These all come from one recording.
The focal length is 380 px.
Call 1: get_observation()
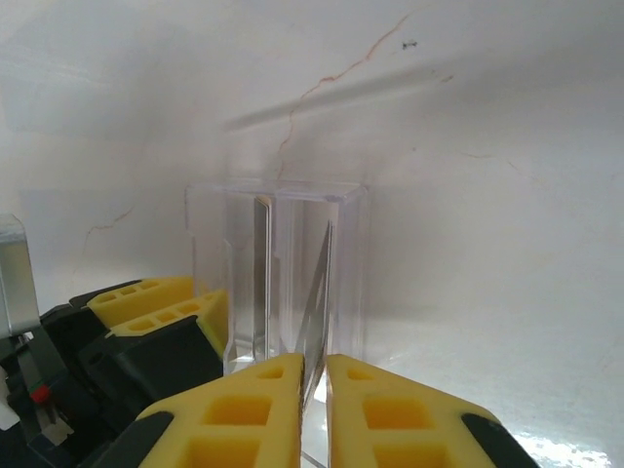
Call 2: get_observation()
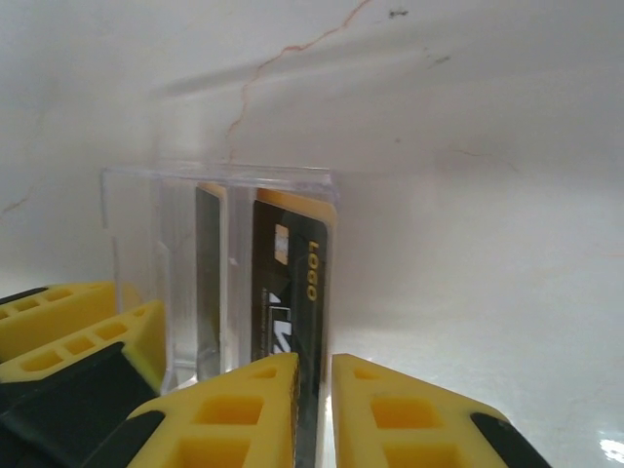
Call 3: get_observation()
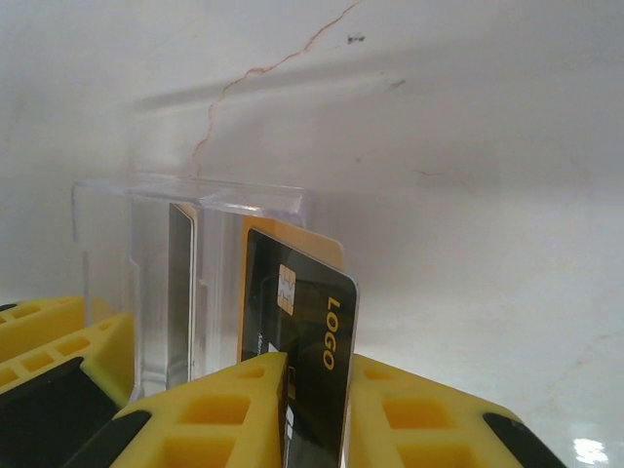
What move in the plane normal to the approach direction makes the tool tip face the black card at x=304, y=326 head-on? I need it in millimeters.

left 3, up 13

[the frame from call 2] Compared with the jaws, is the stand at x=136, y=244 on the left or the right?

left

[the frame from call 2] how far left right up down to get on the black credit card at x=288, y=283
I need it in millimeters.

left 8, up 9

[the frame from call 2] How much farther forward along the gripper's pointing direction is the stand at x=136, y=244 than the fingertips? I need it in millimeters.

108

